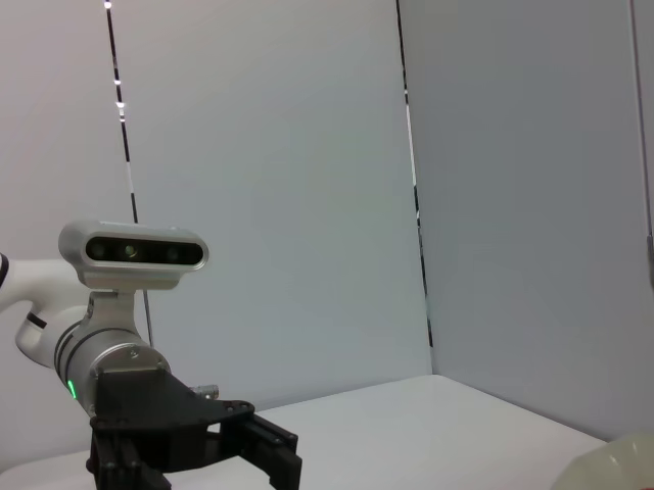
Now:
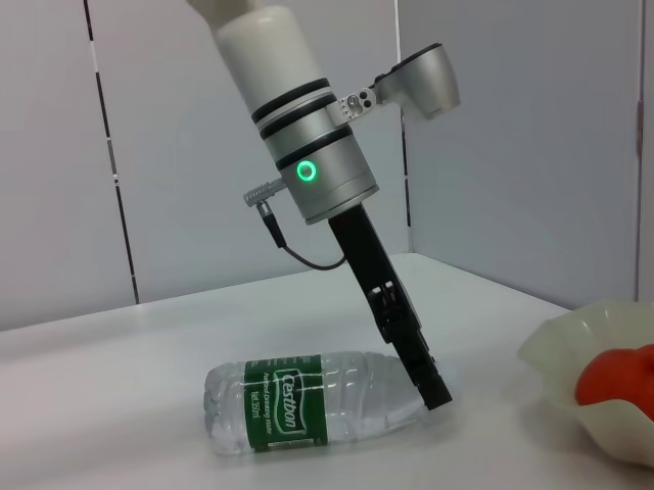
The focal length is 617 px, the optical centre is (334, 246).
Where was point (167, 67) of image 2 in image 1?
[198, 202]
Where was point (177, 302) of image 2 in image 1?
hidden
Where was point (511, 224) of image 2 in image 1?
[533, 348]
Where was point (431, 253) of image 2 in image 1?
[454, 375]
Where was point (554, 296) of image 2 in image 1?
[582, 423]
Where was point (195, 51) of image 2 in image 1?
[225, 187]
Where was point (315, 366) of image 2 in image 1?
out of view
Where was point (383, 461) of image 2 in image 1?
out of view
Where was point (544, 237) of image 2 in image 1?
[566, 362]
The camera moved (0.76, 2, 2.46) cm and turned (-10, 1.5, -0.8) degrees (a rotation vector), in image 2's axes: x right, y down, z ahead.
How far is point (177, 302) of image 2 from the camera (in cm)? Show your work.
In image 1: hidden, so can't triangulate
Depth by eye ~ 80.5 cm
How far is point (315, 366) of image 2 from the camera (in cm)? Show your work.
In image 1: out of view, so can't triangulate
Depth by eye ~ 42.9 cm
